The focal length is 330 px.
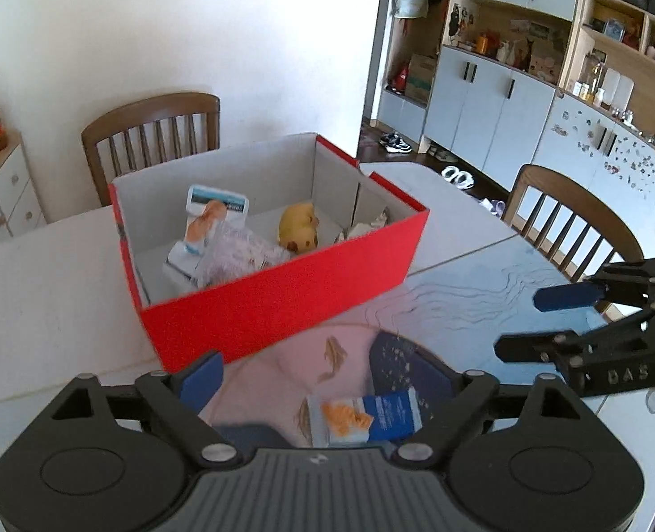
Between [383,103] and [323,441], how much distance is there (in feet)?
10.335

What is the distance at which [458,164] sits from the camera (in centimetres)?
246.9

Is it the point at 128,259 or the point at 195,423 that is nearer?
the point at 195,423

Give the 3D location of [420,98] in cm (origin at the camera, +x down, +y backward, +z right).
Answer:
(-138.7, -245.3, 77.5)

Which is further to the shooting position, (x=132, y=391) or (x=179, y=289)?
(x=179, y=289)

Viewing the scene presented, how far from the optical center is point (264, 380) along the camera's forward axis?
0.937 ft

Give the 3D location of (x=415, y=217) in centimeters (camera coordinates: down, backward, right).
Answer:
(-4.7, -31.2, 8.5)

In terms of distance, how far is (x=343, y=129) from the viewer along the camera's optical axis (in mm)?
1318

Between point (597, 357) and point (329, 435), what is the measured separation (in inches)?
7.91

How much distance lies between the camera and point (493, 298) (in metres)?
0.398

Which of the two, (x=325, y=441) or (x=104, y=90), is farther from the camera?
(x=104, y=90)

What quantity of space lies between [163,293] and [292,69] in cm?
101.1

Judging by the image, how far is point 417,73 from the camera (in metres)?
2.376

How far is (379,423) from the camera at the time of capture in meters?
0.251

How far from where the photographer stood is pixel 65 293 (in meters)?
0.317

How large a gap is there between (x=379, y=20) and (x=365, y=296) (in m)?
3.058

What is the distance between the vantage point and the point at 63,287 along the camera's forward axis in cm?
32.3

